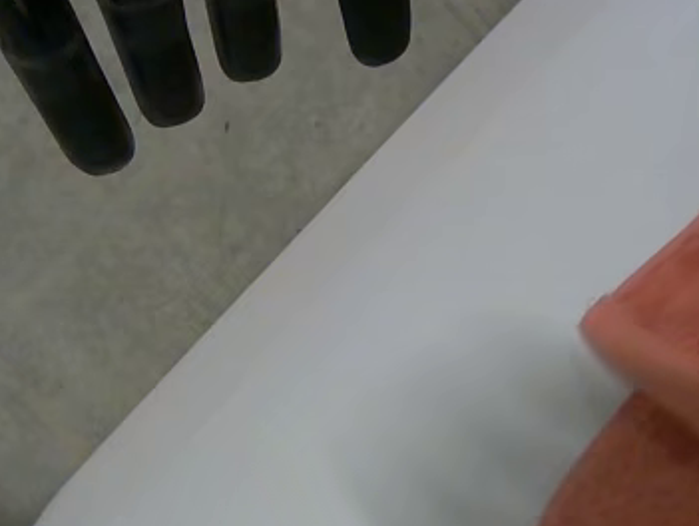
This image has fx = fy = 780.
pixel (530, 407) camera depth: 26.2 cm
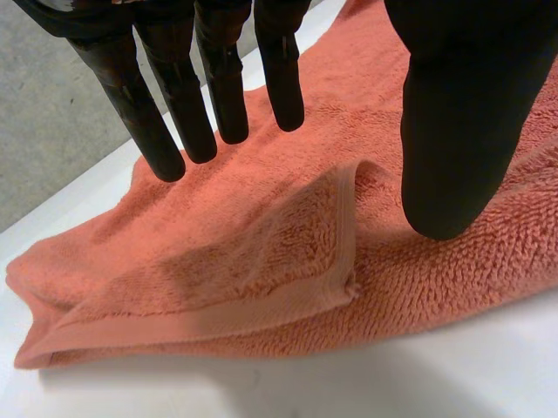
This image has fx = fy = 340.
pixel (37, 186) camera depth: 61.5 cm
